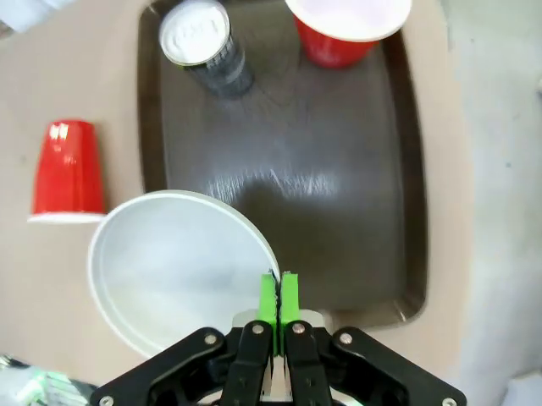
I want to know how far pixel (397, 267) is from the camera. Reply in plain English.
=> From the viewpoint of this photo, pixel (397, 267) is 308 mm away.
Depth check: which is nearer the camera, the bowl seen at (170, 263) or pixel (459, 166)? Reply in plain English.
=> Of the two, the bowl seen at (170, 263) and pixel (459, 166), the one nearest the camera is the bowl seen at (170, 263).
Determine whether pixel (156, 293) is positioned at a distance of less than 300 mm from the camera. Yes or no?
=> yes
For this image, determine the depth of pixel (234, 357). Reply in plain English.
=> The depth of pixel (234, 357) is 98 mm.
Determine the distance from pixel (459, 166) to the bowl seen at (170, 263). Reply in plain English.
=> Measured point to point, pixel (459, 166) and the bowl seen at (170, 263) are 303 mm apart.
